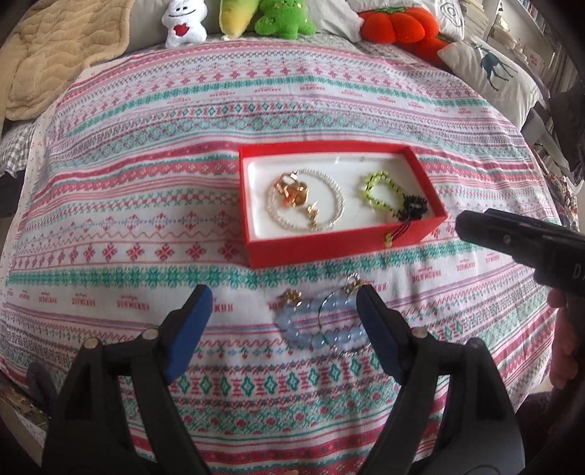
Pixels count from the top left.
the spot at (325, 235)/the spot at (449, 91) farther from lens: spot at (449, 91)
the spot at (381, 168)/the spot at (290, 226) farther from lens: spot at (381, 168)
the spot at (145, 244)/the spot at (293, 109) farther from lens: spot at (293, 109)
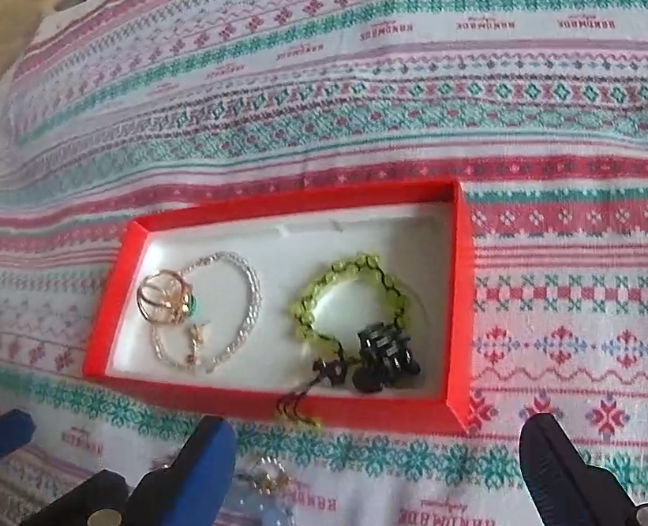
the spot at (575, 411)/the spot at (485, 20) farther from lens: spot at (485, 20)
the spot at (37, 324)/the spot at (589, 505) farther from lens: spot at (37, 324)
the spot at (153, 181)/the spot at (125, 439) farther from lens: spot at (153, 181)
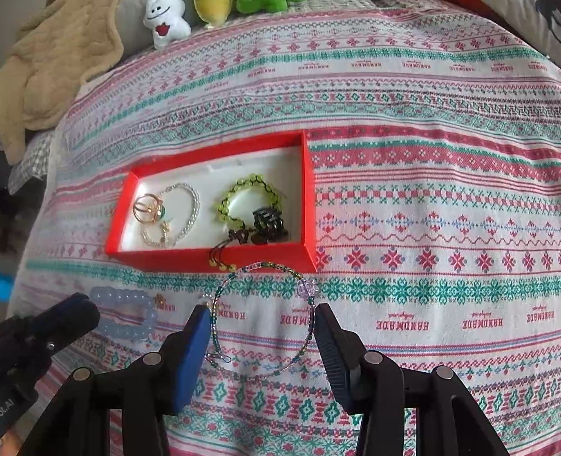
the spot at (251, 126)/the spot at (315, 235) farther from lens: spot at (251, 126)
the spot at (414, 124)/the spot at (73, 119) farther from lens: spot at (73, 119)
the spot at (396, 161)/the spot at (362, 374) farther from lens: spot at (396, 161)
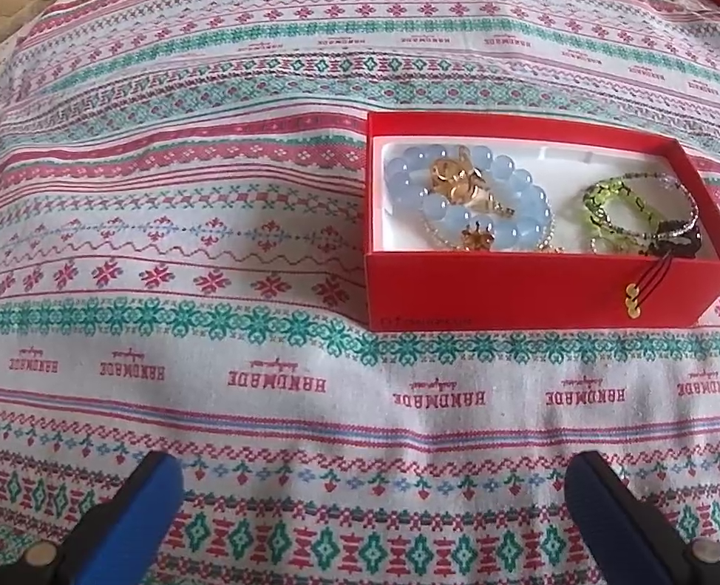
the spot at (320, 32)/the spot at (585, 329) farther from lens: spot at (320, 32)
the spot at (467, 80)/the spot at (113, 335) farther from lens: spot at (467, 80)
the spot at (148, 97)/the spot at (137, 37) farther from lens: spot at (137, 37)
